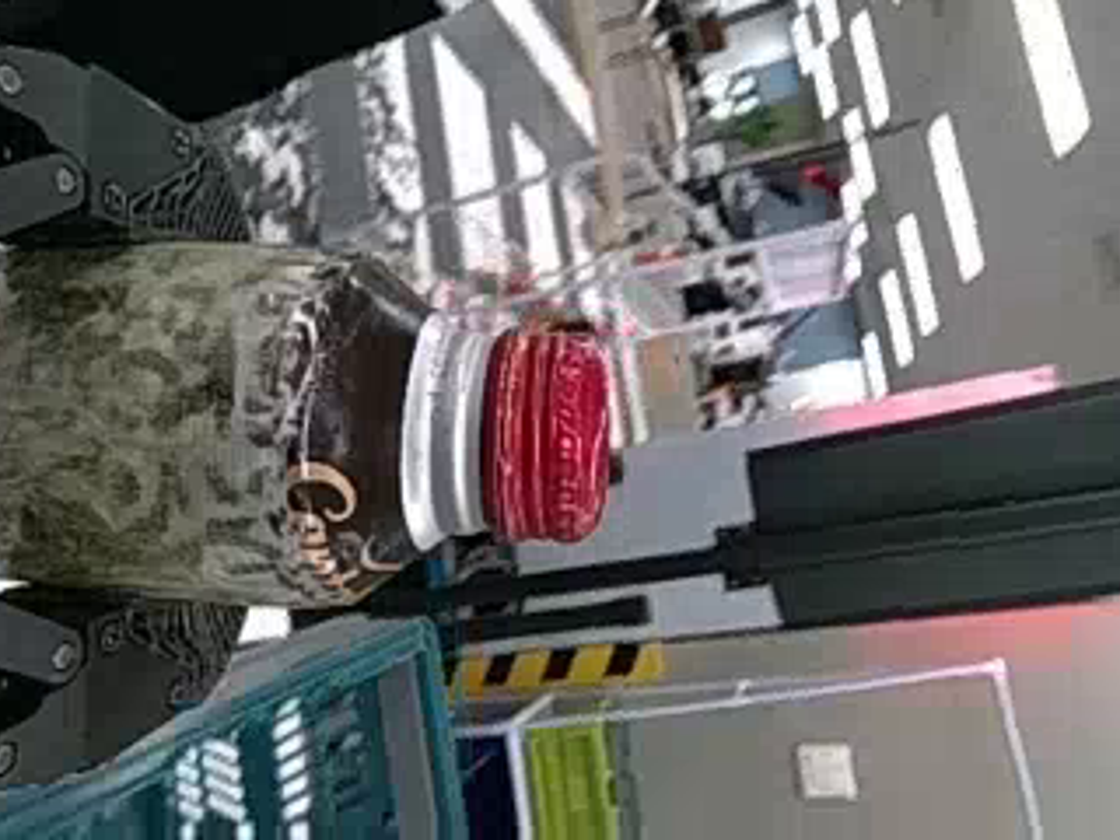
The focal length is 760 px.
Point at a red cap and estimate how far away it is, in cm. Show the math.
Location: (544, 453)
Edges: (544, 334), (544, 537)
Apparent span = 537 - 334 = 203 px
Actual span ≈ 3.6 cm
Distance from the camera = focal length * actual span / apparent span = 760 * 3.6 / 203 = 13.5 cm
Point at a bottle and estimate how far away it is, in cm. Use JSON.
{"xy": [208, 425], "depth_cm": 12.1}
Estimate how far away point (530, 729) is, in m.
1.89
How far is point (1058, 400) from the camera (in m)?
1.26
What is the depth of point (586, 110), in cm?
654.7
